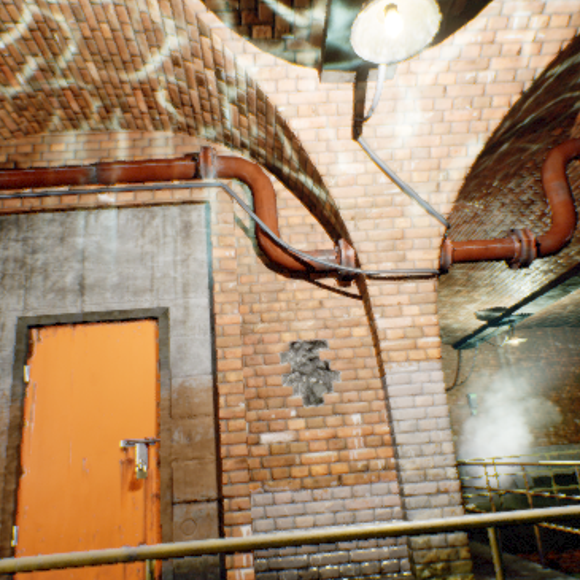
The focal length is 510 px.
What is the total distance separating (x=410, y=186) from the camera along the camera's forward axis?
4.28 meters

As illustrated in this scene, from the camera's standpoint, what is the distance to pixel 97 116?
4.75 metres

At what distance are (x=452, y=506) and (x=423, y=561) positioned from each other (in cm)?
45

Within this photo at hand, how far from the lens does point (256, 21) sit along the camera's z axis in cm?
363

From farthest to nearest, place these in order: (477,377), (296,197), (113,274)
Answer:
1. (477,377)
2. (296,197)
3. (113,274)

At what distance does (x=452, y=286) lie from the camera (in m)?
10.5

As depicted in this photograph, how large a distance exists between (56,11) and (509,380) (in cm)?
1417

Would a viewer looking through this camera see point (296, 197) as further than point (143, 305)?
Yes

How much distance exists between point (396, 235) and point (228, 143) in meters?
1.84

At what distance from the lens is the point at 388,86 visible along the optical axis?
3.99m

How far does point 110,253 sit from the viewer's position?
444 centimetres

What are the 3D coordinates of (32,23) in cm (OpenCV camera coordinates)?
(-188, -195, 374)

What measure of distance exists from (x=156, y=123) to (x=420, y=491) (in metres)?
3.97

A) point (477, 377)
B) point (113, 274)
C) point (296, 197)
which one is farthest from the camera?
point (477, 377)

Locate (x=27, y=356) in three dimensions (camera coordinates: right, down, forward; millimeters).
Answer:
(-2161, 552, 4143)

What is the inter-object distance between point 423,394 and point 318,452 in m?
0.96

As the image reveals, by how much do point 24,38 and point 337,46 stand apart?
2362mm

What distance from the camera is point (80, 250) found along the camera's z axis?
4.44m

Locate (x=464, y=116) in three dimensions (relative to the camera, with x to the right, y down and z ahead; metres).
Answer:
(1.40, -1.39, 4.15)

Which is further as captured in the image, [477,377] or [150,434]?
[477,377]

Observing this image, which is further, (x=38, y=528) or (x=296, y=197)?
(x=296, y=197)

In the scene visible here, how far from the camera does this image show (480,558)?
743cm

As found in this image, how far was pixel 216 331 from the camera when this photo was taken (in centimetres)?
418
